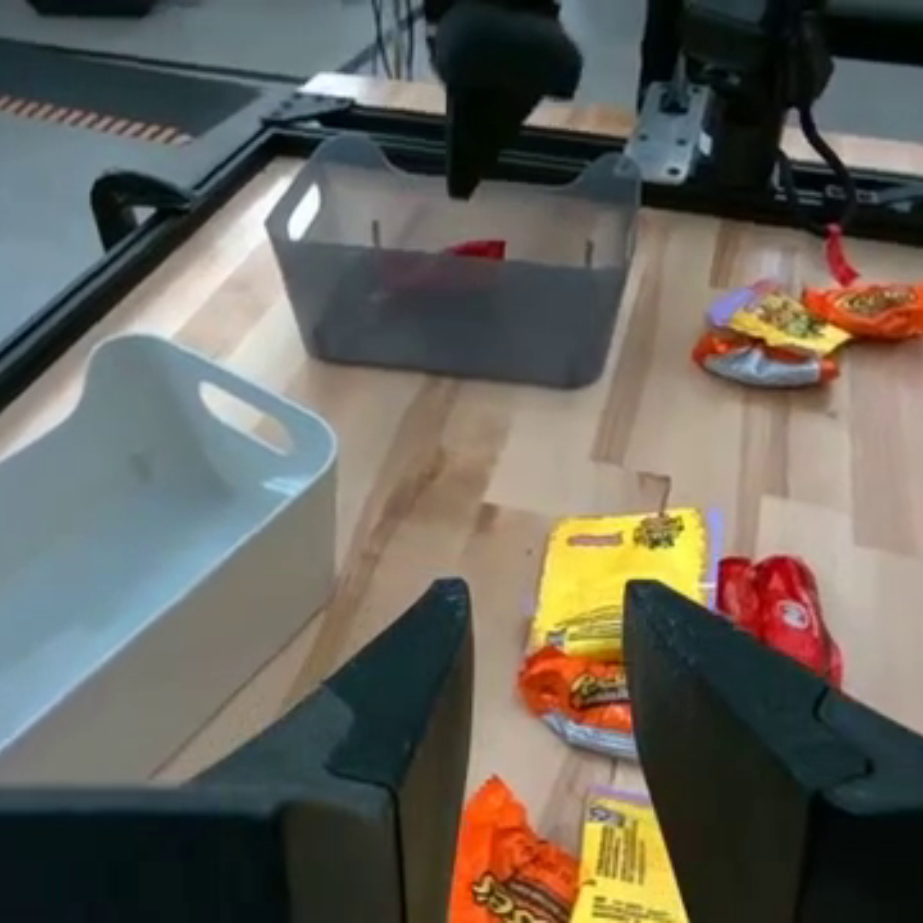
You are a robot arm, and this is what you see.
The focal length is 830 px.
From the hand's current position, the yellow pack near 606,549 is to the right.
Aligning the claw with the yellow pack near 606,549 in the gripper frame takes 4.7 centimeters right and 10.3 centimeters down.
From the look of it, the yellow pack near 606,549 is 36.7 centimeters from the camera.
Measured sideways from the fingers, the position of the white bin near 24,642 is 20.1 centimeters left.
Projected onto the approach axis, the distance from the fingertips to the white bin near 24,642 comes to 20.5 centimeters.
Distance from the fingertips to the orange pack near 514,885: 19.1 centimeters.
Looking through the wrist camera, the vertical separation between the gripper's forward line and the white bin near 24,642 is 13.2 centimeters down.
